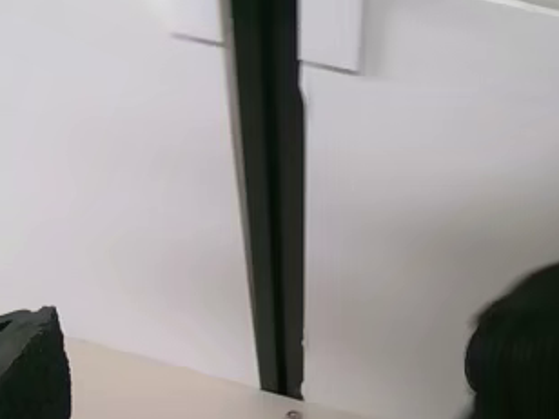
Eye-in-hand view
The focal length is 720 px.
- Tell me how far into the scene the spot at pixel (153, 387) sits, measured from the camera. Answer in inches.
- Roughly 25.0 in.
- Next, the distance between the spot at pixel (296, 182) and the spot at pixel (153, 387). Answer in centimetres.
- Roughly 29.5 cm.
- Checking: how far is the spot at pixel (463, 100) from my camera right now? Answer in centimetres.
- Looks like 35.2 cm.
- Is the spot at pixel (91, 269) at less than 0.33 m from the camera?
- no
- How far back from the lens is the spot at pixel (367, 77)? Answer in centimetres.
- The spot at pixel (367, 77) sits about 36.3 cm away.
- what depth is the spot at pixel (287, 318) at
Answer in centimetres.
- Close to 53.9 cm.
